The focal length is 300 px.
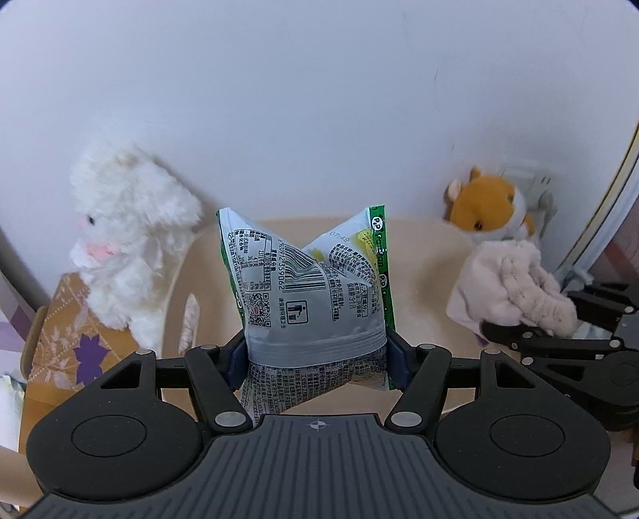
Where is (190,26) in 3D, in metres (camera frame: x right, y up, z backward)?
(-0.116, 0.214, -0.186)

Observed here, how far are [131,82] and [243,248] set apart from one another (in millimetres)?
255

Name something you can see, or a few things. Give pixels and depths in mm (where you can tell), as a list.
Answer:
- white plush animal (127,247): 233 mm
- patterned box (68,343): 301 mm
- beige plastic bin (423,255): 339 mm
- sock (515,288)

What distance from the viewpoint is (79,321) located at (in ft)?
1.07

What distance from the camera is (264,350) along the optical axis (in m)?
0.11

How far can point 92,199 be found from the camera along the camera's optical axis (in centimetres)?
20.5

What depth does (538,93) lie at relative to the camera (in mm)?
265

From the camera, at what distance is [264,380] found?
0.364 ft

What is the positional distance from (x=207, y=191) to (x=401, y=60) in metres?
0.26

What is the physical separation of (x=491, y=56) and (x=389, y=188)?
21.7 cm

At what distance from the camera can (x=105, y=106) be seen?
8.71 inches

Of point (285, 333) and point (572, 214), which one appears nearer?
point (285, 333)

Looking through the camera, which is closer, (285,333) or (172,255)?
(285,333)

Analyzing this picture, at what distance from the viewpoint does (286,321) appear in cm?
11.1

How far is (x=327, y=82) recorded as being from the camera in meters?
0.25

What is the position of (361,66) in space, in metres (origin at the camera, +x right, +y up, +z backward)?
(0.041, 0.192, -0.244)

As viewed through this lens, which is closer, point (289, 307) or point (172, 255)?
point (289, 307)

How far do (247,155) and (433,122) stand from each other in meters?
0.21
